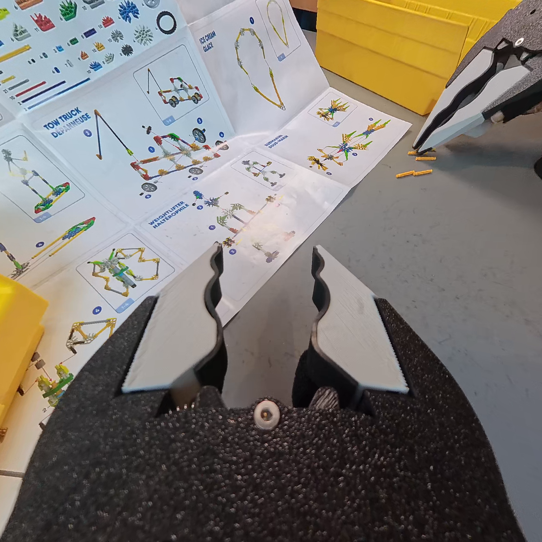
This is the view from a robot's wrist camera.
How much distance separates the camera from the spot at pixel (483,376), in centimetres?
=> Roughly 15.9 centimetres.
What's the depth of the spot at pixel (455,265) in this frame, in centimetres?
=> 21.0 centimetres.
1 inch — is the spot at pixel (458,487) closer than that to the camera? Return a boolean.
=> false
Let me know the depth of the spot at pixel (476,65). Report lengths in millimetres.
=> Looks like 248 millimetres.
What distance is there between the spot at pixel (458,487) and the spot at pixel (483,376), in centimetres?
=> The distance is about 16.5 centimetres.
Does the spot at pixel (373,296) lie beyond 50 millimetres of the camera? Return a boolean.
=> true
